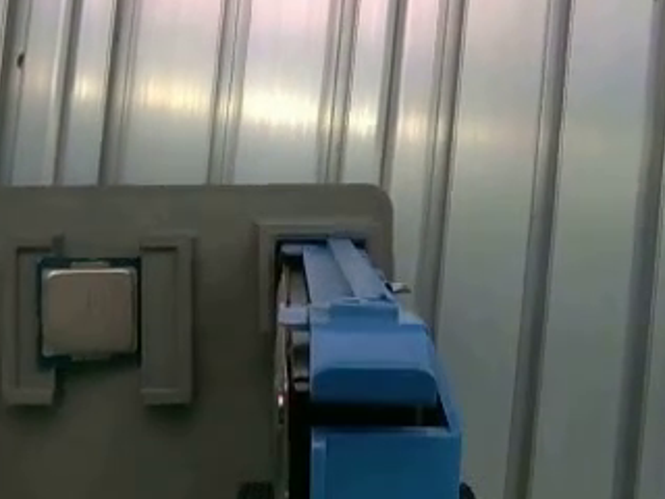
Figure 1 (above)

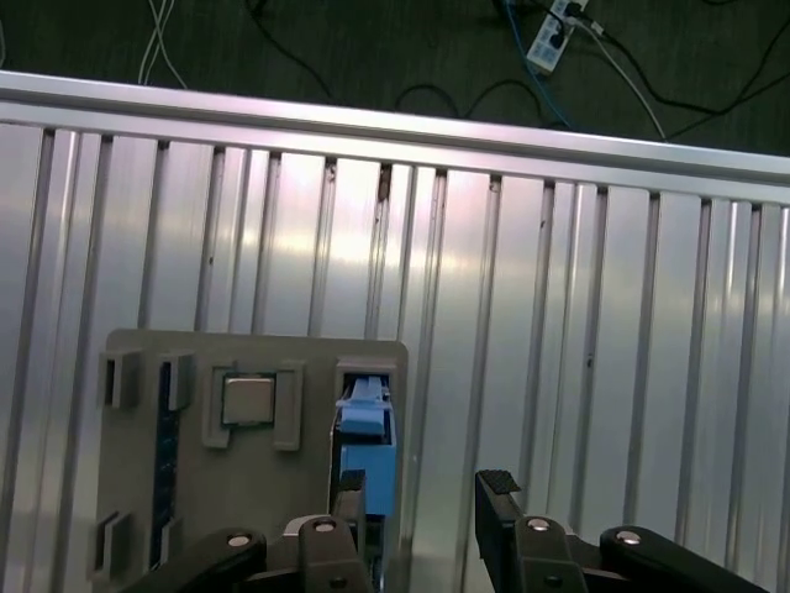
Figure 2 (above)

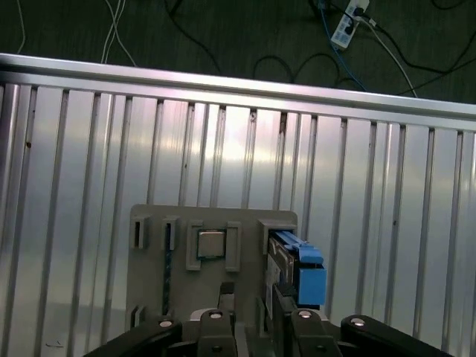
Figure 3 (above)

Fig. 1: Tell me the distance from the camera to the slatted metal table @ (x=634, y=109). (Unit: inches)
12.1 inches.
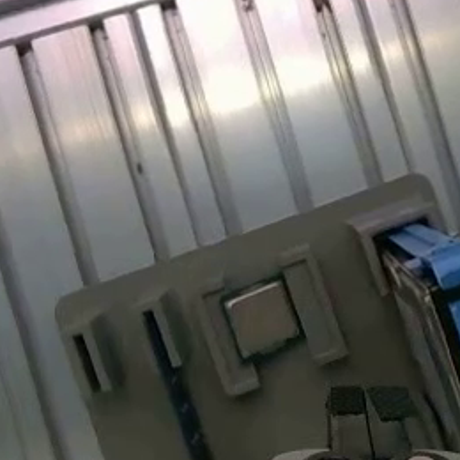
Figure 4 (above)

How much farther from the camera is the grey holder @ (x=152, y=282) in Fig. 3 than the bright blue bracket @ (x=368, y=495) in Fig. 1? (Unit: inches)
9.8 inches.
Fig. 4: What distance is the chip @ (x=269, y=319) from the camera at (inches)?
14.0 inches.
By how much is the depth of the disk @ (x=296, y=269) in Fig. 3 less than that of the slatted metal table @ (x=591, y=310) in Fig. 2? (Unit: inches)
5.5 inches.
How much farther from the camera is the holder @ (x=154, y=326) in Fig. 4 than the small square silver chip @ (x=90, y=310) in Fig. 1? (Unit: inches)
2.4 inches.
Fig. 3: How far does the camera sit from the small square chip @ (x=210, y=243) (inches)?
14.0 inches.
